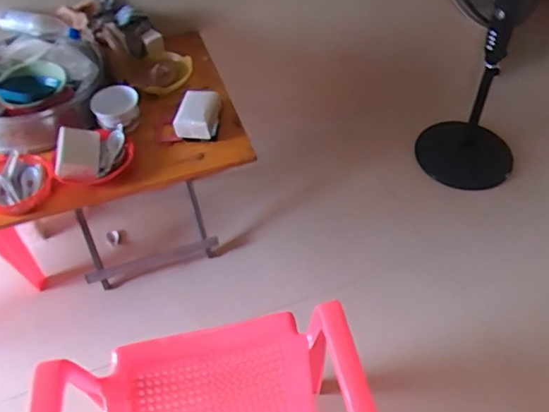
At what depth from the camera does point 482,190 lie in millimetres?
1968

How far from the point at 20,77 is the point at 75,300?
724 millimetres

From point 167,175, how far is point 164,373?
0.476 m

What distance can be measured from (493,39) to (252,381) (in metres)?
1.346

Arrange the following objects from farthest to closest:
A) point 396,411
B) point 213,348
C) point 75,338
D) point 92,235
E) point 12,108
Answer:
1. point 92,235
2. point 75,338
3. point 396,411
4. point 12,108
5. point 213,348

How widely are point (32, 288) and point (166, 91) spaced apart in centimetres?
78.5

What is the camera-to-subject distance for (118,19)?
1.653 metres

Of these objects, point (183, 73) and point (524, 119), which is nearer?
point (183, 73)

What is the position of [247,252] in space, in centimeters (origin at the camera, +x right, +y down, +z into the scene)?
(-9.4, 16.5, 180.0)

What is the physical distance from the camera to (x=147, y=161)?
4.358ft

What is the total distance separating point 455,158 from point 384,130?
34.1cm

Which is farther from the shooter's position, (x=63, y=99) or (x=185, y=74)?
(x=185, y=74)

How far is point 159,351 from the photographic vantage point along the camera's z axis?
1.107 m

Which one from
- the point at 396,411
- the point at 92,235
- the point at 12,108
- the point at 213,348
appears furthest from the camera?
the point at 92,235

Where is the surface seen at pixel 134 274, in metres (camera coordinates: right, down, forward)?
(-0.462, 0.228, 1.728)

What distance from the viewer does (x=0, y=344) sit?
166.8cm

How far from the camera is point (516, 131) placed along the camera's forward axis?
206.3 cm

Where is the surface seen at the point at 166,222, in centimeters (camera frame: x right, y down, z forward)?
(-41.3, 6.3, 198.5)

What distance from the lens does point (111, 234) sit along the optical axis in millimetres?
1867

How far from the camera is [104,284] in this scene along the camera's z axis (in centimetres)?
170.9

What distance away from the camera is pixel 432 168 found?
203.0cm

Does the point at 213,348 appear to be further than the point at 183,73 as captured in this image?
No

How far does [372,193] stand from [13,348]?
1388 millimetres
